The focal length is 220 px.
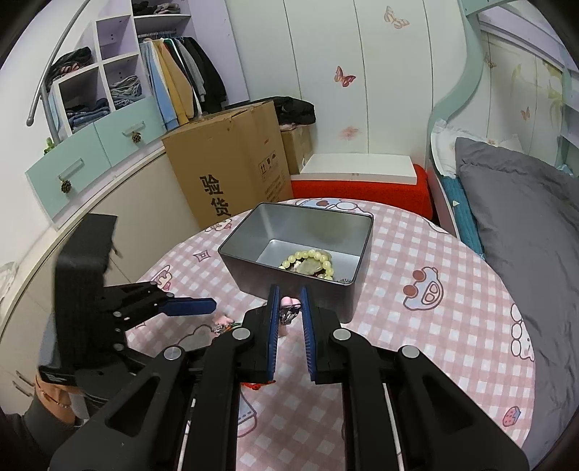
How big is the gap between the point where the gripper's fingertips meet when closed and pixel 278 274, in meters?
0.066

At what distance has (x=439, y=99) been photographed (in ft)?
2.807

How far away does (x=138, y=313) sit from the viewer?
5.86 inches

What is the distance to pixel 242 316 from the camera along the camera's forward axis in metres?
0.235

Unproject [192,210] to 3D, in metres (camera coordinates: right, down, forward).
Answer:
(-0.503, -0.130, 1.090)

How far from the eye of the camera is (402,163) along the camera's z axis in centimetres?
108.7

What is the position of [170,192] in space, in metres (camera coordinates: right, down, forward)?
(-0.568, -0.205, 0.962)

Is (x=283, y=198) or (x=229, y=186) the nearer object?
(x=229, y=186)

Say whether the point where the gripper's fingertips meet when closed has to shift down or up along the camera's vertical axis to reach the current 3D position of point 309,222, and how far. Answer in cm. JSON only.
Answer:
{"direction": "up", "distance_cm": 5.2}

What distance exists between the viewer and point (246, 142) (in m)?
0.747

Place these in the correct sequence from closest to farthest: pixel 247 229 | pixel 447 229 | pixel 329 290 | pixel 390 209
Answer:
pixel 329 290 → pixel 247 229 → pixel 390 209 → pixel 447 229

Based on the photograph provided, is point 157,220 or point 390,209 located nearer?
point 390,209

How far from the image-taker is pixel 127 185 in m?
0.740

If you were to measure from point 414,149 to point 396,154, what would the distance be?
0.392ft

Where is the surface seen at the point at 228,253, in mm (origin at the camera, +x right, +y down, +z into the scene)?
(-67, 20, 240)

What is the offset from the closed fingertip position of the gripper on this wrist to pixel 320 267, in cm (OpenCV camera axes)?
(3.4, 0.0, 11.9)

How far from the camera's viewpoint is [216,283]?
0.279 m

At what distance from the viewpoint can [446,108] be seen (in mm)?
857

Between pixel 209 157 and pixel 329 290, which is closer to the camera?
pixel 329 290

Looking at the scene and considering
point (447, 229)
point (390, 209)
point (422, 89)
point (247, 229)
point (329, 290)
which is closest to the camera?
point (329, 290)

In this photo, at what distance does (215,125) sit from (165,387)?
80.8 cm

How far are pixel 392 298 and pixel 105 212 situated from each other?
96.1 centimetres

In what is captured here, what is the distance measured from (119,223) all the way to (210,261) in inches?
28.46

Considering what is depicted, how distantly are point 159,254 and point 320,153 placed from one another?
1.114 metres

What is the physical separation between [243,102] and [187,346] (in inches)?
55.52

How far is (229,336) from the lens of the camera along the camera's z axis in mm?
75

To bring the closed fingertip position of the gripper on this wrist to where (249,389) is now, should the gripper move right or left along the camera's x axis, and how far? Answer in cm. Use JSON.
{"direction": "left", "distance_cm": 3.7}
